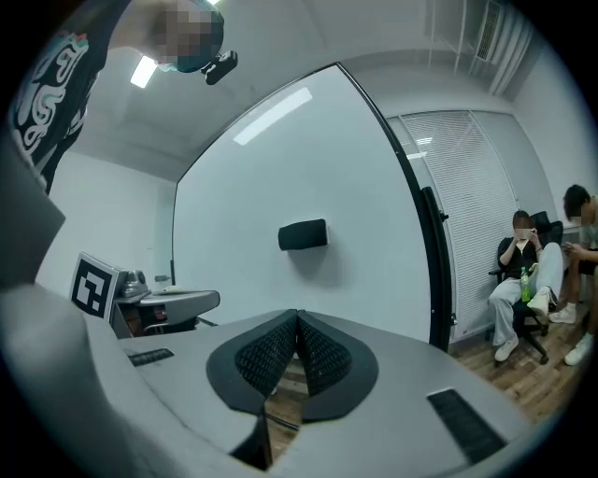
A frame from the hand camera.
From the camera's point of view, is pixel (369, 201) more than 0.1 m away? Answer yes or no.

Yes.

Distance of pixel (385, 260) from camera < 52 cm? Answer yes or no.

Yes.

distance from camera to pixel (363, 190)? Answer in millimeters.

Approximately 258 mm.

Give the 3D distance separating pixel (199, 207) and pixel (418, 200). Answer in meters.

Approximately 0.761 m.

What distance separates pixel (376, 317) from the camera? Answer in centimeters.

Approximately 22.7 cm.

